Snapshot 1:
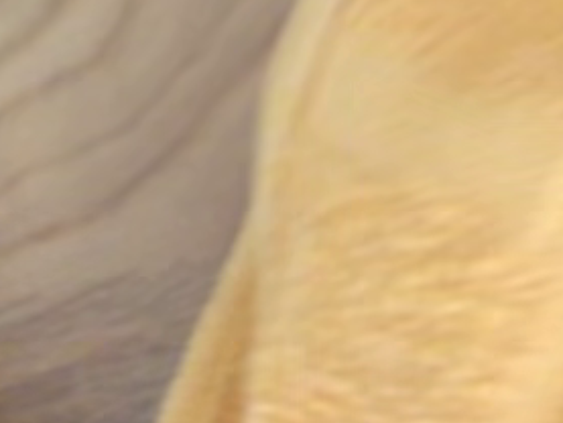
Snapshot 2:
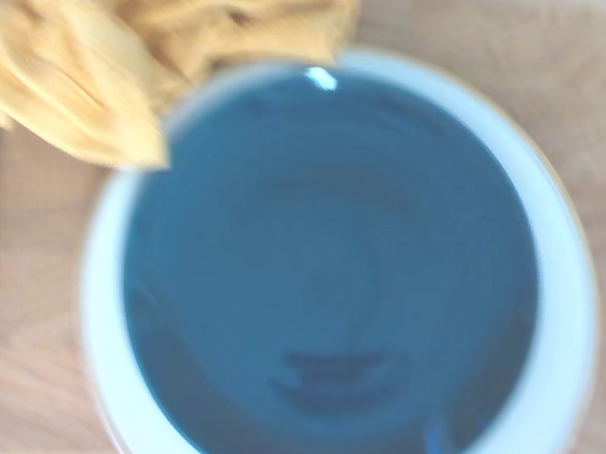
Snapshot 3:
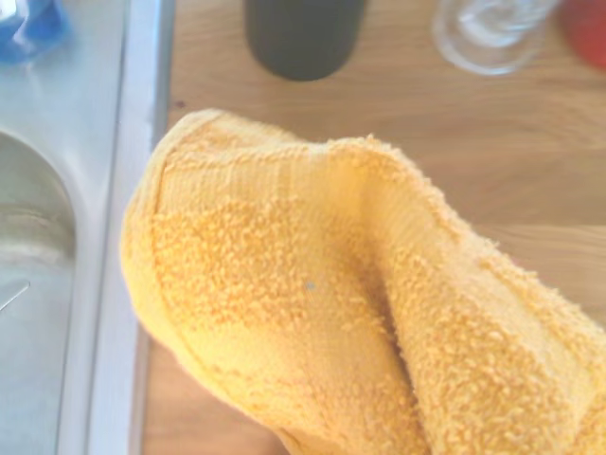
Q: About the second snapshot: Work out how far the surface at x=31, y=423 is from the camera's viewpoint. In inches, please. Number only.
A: 13.1
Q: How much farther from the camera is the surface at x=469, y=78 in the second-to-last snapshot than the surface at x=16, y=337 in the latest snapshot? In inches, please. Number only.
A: 2.1
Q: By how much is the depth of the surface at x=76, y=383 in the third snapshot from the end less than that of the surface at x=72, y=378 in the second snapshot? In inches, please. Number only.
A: 5.8
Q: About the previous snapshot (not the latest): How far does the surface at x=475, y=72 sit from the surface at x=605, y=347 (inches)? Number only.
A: 6.5
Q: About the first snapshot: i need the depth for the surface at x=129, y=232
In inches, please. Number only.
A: 7.5
